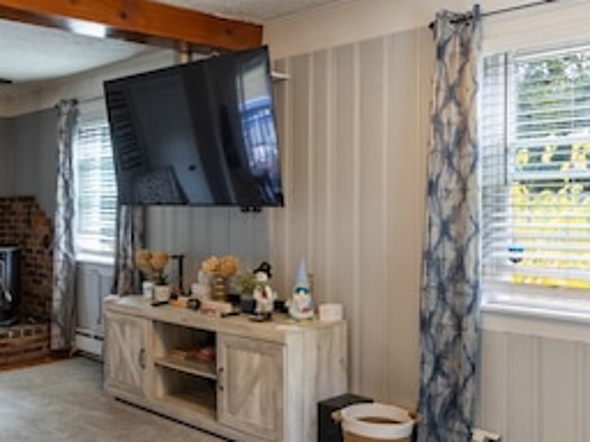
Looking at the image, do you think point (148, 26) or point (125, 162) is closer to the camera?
point (148, 26)

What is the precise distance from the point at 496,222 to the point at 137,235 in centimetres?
271

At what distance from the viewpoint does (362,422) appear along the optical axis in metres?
3.44

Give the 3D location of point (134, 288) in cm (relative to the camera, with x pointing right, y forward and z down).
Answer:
(-120, 517, 50)

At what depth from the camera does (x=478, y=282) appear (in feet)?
11.0

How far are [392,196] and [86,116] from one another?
3.11 meters

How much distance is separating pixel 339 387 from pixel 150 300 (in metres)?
1.36

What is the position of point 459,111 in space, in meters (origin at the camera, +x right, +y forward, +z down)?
(0.73, 3.38, -0.50)

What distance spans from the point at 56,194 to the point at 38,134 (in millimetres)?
844

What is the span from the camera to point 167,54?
194 inches

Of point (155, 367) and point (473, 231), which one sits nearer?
point (473, 231)

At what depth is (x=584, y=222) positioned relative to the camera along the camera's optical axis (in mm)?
3178

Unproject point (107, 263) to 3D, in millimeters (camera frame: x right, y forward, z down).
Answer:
(-1564, 5748, 350)

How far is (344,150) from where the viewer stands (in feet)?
13.0

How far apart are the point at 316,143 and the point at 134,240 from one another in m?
1.79

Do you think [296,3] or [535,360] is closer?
[535,360]

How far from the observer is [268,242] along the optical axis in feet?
14.3

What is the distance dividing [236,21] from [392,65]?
109 centimetres

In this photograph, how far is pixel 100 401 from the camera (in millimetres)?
4497

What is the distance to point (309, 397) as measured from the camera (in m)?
3.70

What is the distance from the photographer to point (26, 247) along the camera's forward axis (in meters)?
6.56
